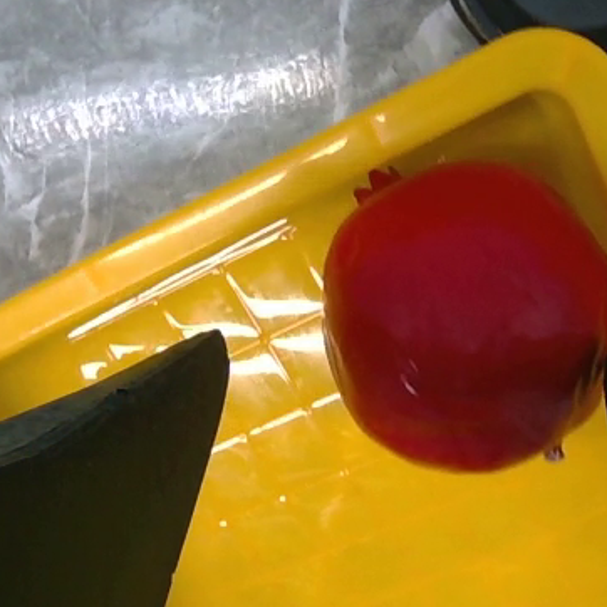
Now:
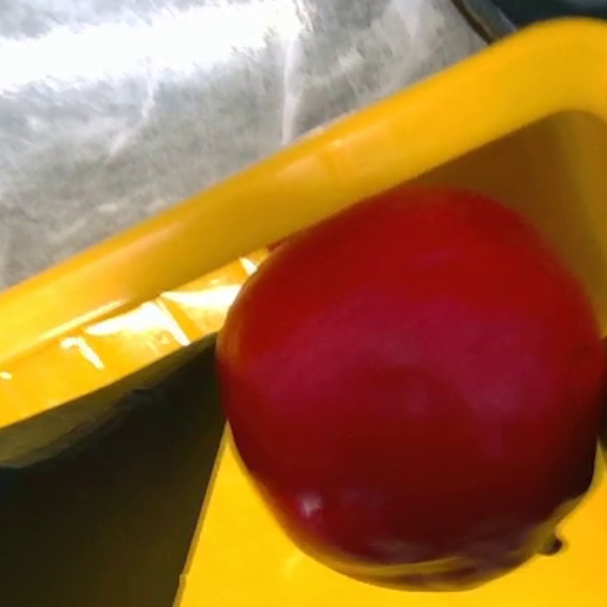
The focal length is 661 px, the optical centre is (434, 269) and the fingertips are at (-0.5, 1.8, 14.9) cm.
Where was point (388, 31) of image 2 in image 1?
[416, 52]
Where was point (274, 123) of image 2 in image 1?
[326, 123]
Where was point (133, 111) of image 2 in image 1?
[217, 118]
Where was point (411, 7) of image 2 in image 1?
[434, 34]
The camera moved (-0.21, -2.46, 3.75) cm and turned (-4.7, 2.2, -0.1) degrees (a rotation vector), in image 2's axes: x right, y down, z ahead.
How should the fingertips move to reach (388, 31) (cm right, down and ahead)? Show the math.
In image 1: (416, 52)
Lens distortion: small
Corrected for the turn = (416, 52) rotated by (4.7, -2.2, 0.1) degrees = (390, -10)
Disparity in y = -10 - 31 = -41 px
Pixels from centre = -10 - 269 = -279 px
Depth = (focal length * move down - pixels from centre * move ahead) / disparity = (661 * (-2.46) - (-279) * 3.75) / (-41) = (-1626.06 - (-1046.25)) / (-41) = -579.81 / (-41) = 14.1 cm
Right of the camera = (x - centre x) * depth / focal length = (388 - 434) * 14.1 / 661 = -1.0 cm
Down from the camera = (y - centre y) * depth / focal length = (31 - 269) * 14.1 / 661 = -5.1 cm
From the fingertips = (right, down, depth) - fingertips = (-1.0, -5.1, 14.1) - (-0.5, 1.8, 14.9) = (-0.5, -6.9, -0.8) cm
If I closed now, would that point be between the fingertips? no
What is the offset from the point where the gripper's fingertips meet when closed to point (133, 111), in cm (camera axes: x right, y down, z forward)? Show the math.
In image 1: (217, 118)
Lens distortion: small
Corrected for the turn = (217, 118) rotated by (4.7, -2.2, 0.1) degrees = (183, 57)
Disparity in y = 57 - 111 = -54 px
Pixels from centre = 57 - 269 = -212 px
Depth = (focal length * move down - pixels from centre * move ahead) / disparity = (661 * (-2.46) - (-212) * 3.75) / (-54) = (-1626.06 - (-795)) / (-54) = -831.06 / (-54) = 15.4 cm
Right of the camera = (x - centre x) * depth / focal length = (133 - 434) * 15.4 / 661 = -7.0 cm
Down from the camera = (y - centre y) * depth / focal length = (111 - 269) * 15.4 / 661 = -3.7 cm
From the fingertips = (right, down, depth) - fingertips = (-7.0, -3.7, 15.4) - (-0.5, 1.8, 14.9) = (-6.5, -5.5, 0.5) cm
If I closed now, would that point be between the fingertips? no
